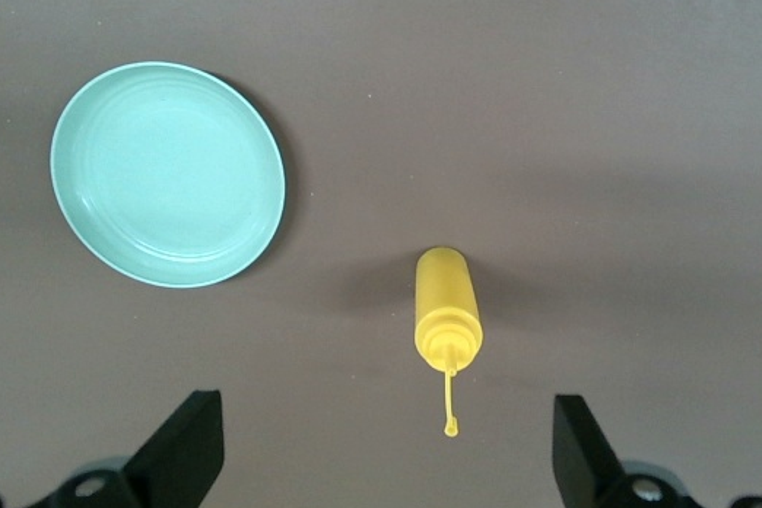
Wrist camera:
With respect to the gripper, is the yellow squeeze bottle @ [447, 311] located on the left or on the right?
Right, judging by the image.
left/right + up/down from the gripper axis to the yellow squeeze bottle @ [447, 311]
Move 2.5 cm to the right and 4.3 cm down.
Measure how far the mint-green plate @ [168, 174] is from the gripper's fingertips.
It's 41.1 cm.
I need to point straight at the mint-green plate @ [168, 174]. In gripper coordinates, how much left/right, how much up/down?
Aligning the claw with the mint-green plate @ [168, 174] in the gripper frame takes 21.8 cm to the left and 4.4 cm up.
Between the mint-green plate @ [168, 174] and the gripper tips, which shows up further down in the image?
The gripper tips are further down in the image.
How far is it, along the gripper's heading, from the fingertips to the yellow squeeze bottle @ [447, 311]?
Approx. 22.5 cm.
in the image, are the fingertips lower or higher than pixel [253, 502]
The fingertips are higher in the image.
